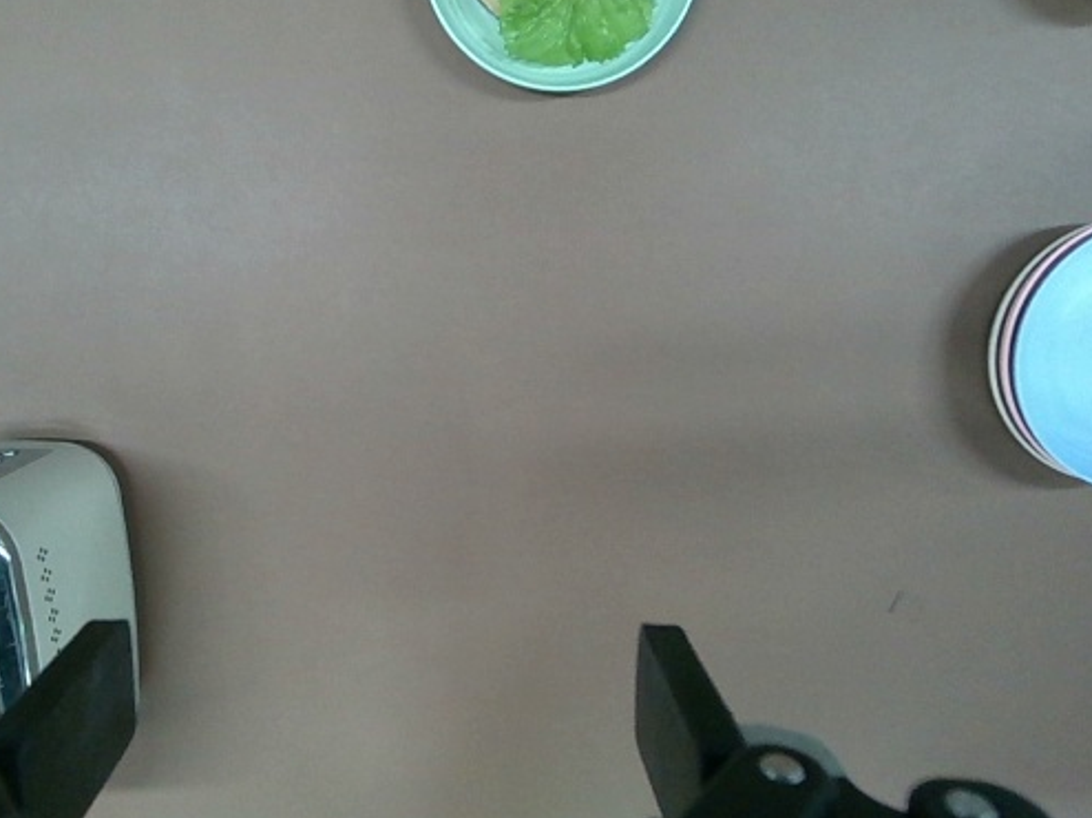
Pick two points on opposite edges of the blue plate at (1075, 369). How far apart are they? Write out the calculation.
Actual span: about 16.4 cm
Endpoints: (1075, 248), (1075, 474)
Span in the image = 474 - 248 = 226 px
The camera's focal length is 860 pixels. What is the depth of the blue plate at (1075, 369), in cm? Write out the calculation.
Distance from the camera = focal length * actual span / span in the image = 860 * 16.4 / 226 = 62.4 cm
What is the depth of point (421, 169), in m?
0.637
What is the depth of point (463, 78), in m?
0.631
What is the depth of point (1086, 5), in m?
0.625
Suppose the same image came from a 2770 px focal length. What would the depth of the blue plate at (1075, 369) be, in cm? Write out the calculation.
Distance from the camera = focal length * actual span / span in the image = 2770 * 16.4 / 226 = 201.0 cm
